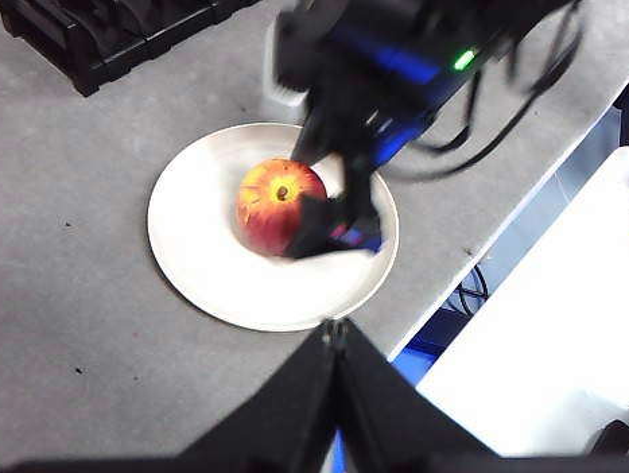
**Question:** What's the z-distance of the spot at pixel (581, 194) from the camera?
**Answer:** 56.8 cm.

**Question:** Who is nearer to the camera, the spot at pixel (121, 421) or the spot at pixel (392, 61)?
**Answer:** The spot at pixel (392, 61).

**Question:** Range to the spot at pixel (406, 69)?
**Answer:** 34.3 cm.

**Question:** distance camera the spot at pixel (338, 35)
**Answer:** 32.1 cm.

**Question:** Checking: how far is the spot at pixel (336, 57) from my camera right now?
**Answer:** 34.2 cm.

